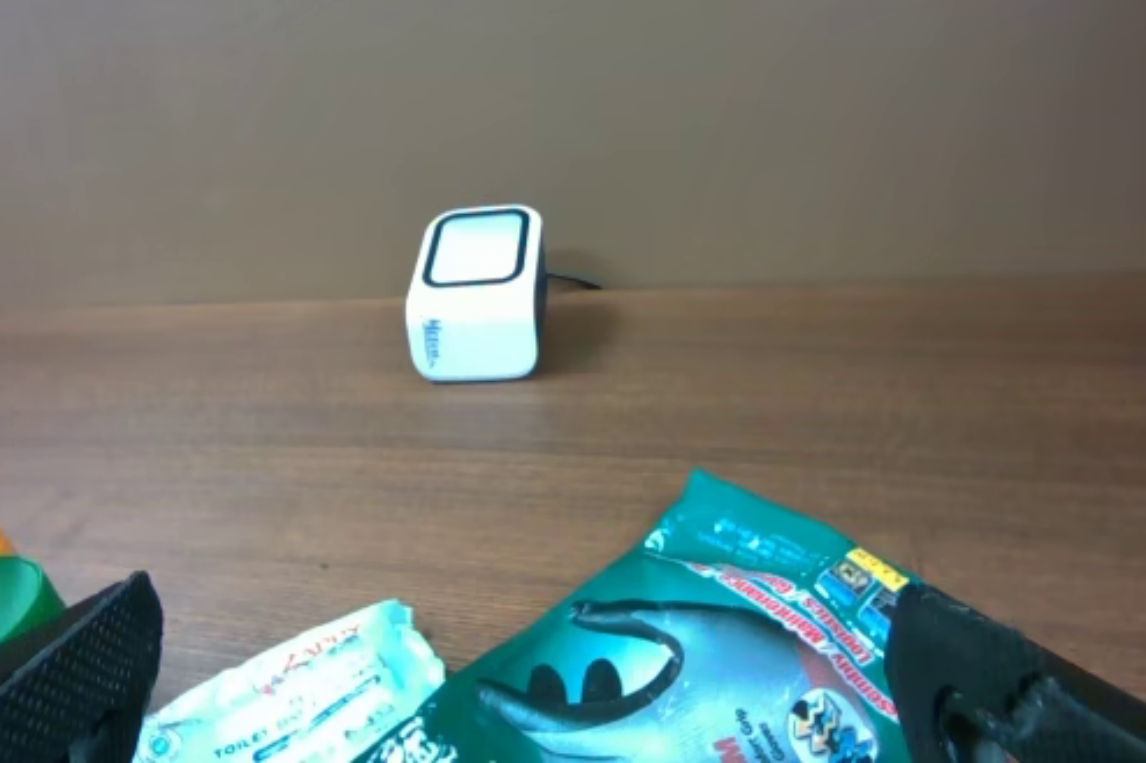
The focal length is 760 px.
Prompt: How wide should I open the fingers to get around the white barcode scanner? A rough figure will do. Write numbers in words.
Response: nine centimetres

Prompt: What's the as-the-crow-flies distance from the teal wipes packet at (704, 659) to the white barcode scanner at (476, 295)? A rough figure will do. Write numbers in words.
Response: twenty-nine centimetres

Prompt: Of the two, the teal wipes packet at (704, 659) and the white barcode scanner, which one is farther back?
Response: the white barcode scanner

